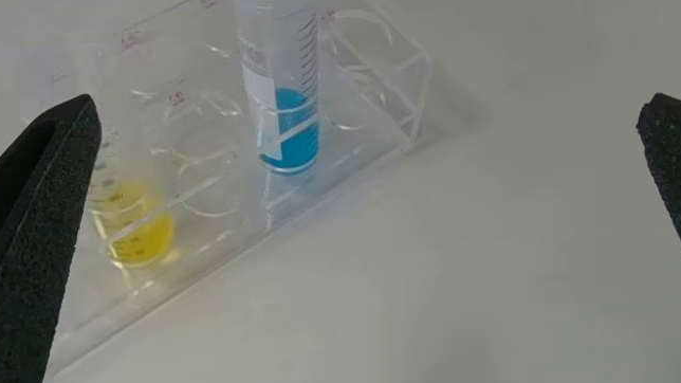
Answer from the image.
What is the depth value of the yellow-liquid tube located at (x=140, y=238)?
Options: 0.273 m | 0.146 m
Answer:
0.273 m
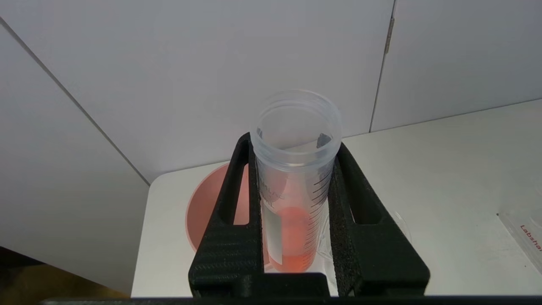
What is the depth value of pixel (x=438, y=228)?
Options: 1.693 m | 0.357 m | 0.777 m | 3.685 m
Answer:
0.357 m
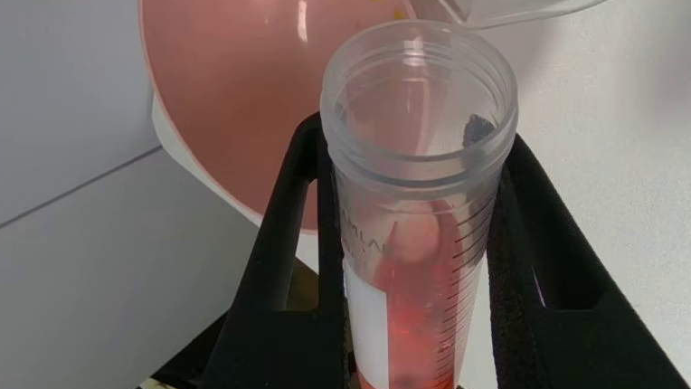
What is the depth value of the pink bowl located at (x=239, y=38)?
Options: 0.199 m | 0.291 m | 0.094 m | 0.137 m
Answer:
0.291 m
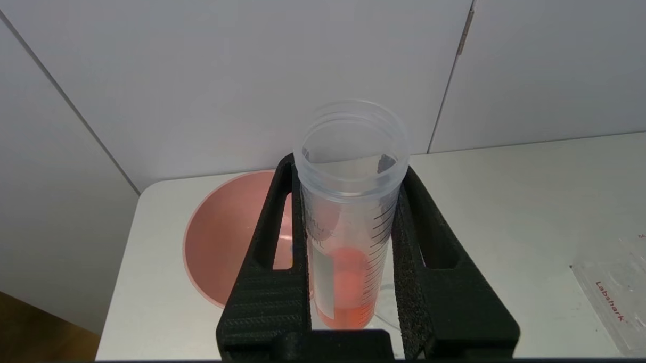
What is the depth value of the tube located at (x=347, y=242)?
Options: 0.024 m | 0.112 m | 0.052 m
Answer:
0.112 m
